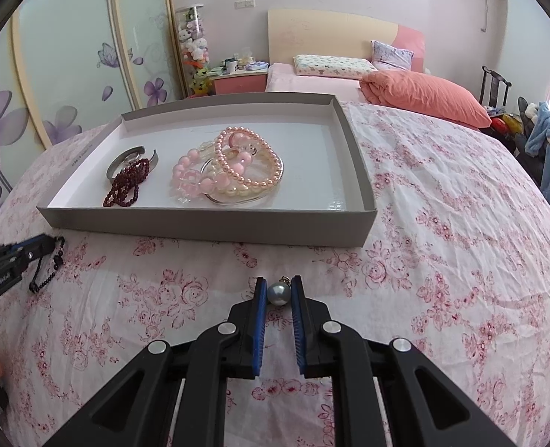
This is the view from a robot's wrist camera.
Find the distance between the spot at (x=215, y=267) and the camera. 5.4 inches
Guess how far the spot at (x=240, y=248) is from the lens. 5.8 inches
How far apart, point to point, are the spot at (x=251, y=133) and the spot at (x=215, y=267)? 4.6 inches
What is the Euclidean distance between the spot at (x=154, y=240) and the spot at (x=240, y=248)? 2.7 inches
